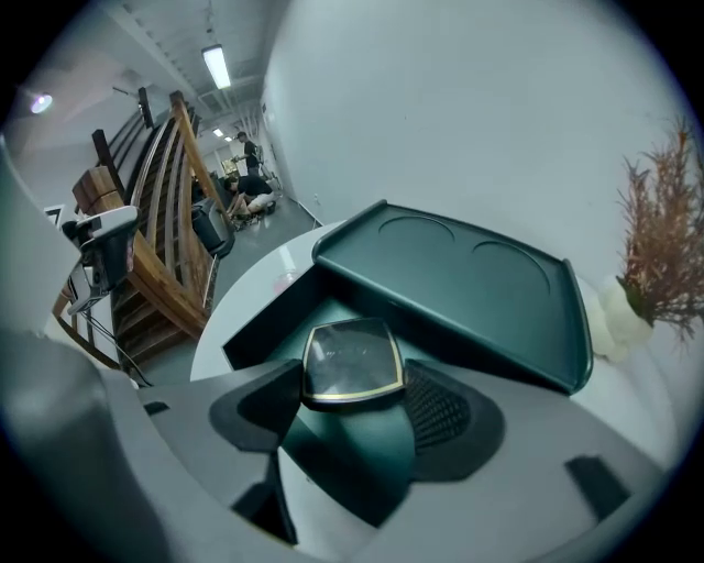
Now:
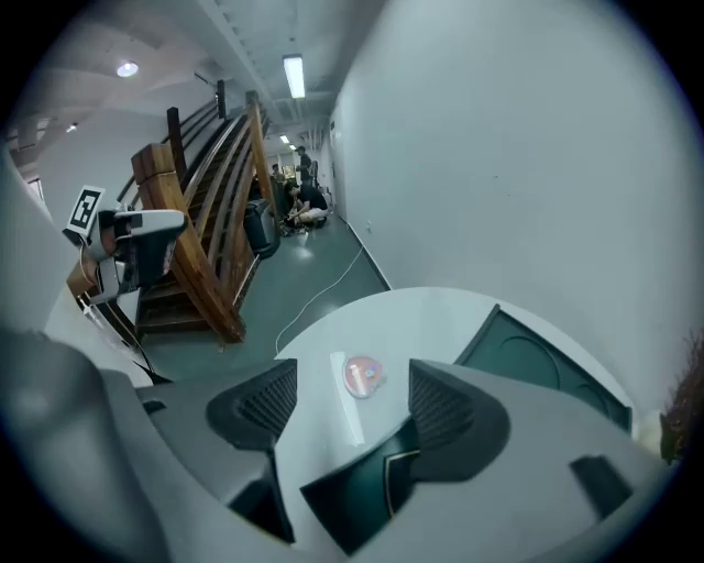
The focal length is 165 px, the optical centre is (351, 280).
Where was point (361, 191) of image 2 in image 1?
[302, 167]
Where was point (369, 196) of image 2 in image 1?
[309, 169]
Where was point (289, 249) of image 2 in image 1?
[245, 241]
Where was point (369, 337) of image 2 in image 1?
[293, 261]
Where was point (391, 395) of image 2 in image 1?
hidden
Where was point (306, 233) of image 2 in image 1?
[258, 222]
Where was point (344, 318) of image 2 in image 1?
[275, 255]
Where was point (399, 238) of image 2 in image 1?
[343, 200]
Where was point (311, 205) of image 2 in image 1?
[258, 192]
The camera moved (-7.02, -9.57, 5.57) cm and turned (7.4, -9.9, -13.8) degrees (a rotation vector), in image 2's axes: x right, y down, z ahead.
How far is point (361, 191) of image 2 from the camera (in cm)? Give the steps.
Match in image 1: (302, 167)
Lens distortion: too large to triangulate
Estimated depth ≈ 160.4 cm
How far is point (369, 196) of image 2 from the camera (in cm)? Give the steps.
Match in image 1: (309, 169)
Lens distortion: too large to triangulate
Estimated depth ≈ 140.1 cm
